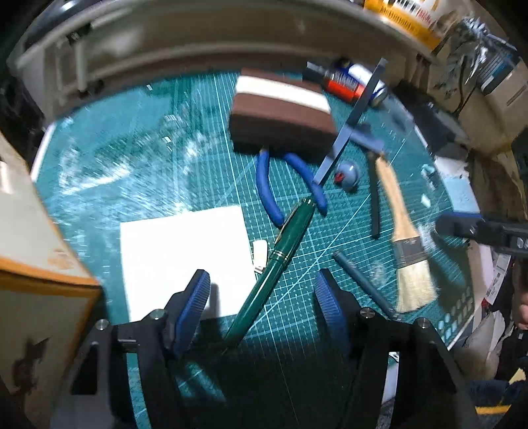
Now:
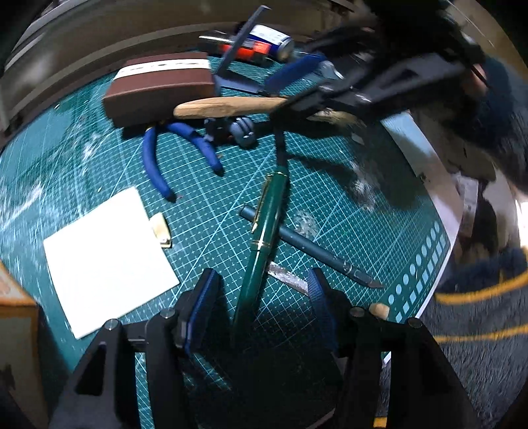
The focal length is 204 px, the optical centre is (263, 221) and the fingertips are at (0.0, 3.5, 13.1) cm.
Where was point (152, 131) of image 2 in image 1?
[267, 155]
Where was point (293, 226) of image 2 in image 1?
[369, 272]
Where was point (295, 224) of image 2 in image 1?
[371, 271]
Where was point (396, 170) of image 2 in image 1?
[449, 235]
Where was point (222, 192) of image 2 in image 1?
[323, 231]
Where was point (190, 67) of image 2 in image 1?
[313, 106]
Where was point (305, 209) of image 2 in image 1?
[380, 259]
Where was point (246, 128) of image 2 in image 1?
[353, 177]
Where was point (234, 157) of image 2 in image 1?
[335, 200]
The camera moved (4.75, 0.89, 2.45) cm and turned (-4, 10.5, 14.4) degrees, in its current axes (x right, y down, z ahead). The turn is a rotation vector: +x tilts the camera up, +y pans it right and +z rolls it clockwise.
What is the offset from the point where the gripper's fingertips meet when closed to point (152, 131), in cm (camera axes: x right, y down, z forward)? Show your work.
Same point in image 1: (267, 155)
Lens distortion: too large to triangulate
Depth ~ 13.6 cm
Right of the camera ~ -9.0 cm
Down from the camera ~ -7.3 cm
From the fingertips = (right, down, depth) - fingertips = (-9.0, -7.3, 13.6) - (0.0, 3.5, 13.1) = (-9.0, -10.8, 0.5) cm
Between the fingers? no
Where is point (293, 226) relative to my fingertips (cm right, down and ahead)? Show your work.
Same point in image 1: (369, 272)
Lens distortion: too large to triangulate
Depth ~ 15.0 cm
Right of the camera = (x - centre x) * depth / focal length = (293 - 263) * 15.0 / 204 = 2.2 cm
Down from the camera = (y - centre y) * depth / focal length = (226 - 221) * 15.0 / 204 = 0.4 cm
From the fingertips = (right, down, depth) - fingertips = (2.2, 0.4, 15.0) - (0.0, 3.5, 13.1) = (2.2, -3.1, 1.9) cm
Between the fingers? no
